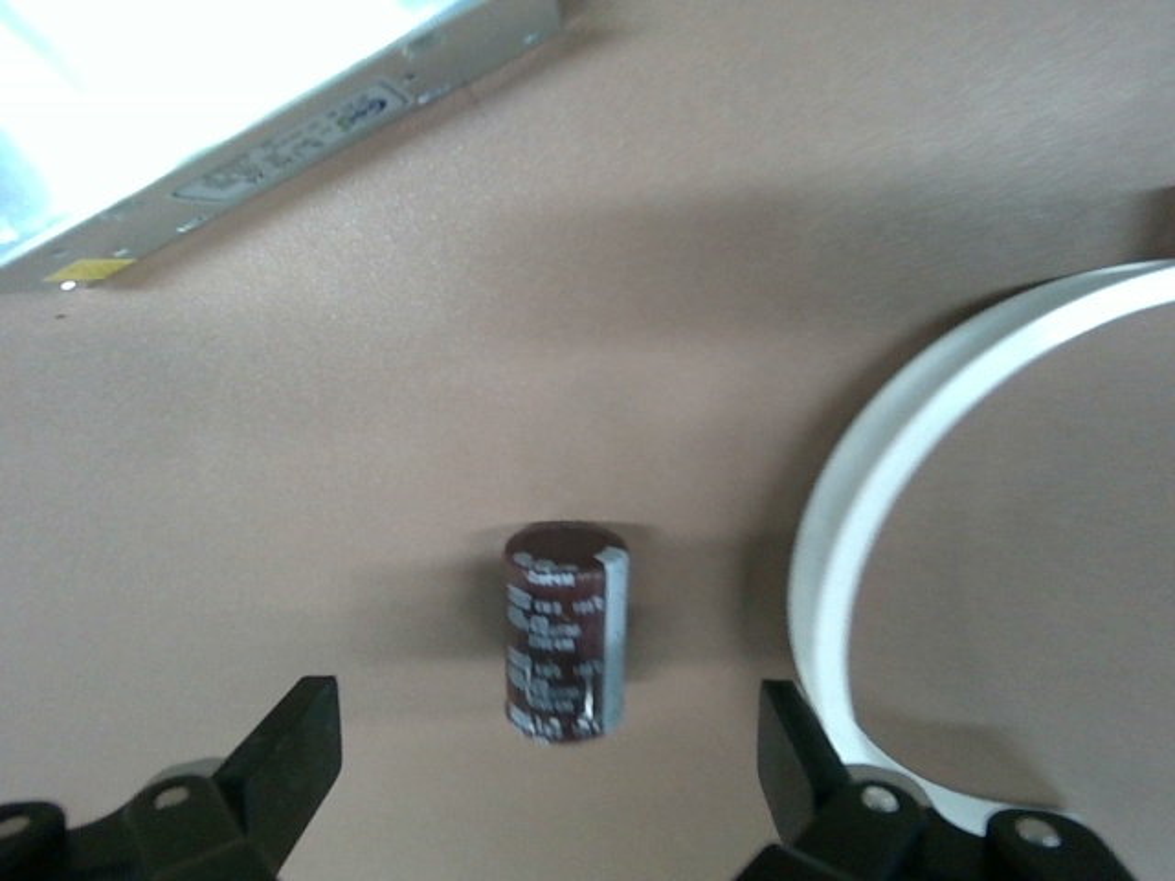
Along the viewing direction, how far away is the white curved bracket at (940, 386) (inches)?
The camera is 5.9 in from the white curved bracket at (940, 386).
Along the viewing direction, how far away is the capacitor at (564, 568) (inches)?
The camera is 6.2 in from the capacitor at (564, 568).
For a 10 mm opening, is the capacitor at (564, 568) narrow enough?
No
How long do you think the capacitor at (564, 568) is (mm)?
I'd guess 53 mm.
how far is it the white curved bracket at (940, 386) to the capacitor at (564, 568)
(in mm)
Looks like 89 mm.
